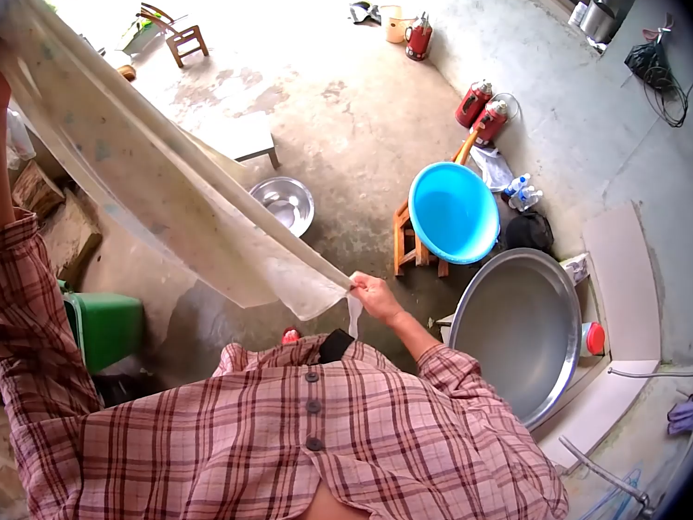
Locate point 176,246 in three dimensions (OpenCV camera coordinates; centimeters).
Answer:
(-21.3, -1.5, 31.5)

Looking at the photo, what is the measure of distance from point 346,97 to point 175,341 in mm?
1811

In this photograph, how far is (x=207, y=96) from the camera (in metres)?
1.623

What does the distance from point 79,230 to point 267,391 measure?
6.251 ft

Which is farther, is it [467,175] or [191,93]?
[191,93]

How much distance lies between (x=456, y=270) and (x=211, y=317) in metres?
1.236

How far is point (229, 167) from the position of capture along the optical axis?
0.429 m

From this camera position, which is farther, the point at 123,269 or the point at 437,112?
the point at 437,112

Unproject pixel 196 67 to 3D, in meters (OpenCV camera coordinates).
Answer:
(-1.214, -1.600, 1.731)

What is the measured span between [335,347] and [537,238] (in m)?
1.420

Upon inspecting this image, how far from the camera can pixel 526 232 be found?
4.423 ft

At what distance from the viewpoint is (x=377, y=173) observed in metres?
1.518

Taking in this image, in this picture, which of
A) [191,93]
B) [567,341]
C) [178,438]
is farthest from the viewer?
[191,93]

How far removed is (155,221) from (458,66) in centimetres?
217.4

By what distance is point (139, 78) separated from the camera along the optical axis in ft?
5.711

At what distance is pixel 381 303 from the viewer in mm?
533

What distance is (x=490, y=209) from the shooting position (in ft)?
3.174

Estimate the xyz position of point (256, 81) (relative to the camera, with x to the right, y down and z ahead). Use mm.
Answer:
(-603, -1249, 1652)

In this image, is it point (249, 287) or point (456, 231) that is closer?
point (249, 287)

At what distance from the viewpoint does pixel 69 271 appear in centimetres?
115.2

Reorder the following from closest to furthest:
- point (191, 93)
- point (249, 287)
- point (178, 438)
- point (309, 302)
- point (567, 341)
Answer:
point (178, 438)
point (249, 287)
point (309, 302)
point (567, 341)
point (191, 93)

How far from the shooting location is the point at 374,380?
0.815ft

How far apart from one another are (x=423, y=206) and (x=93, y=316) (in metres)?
1.337
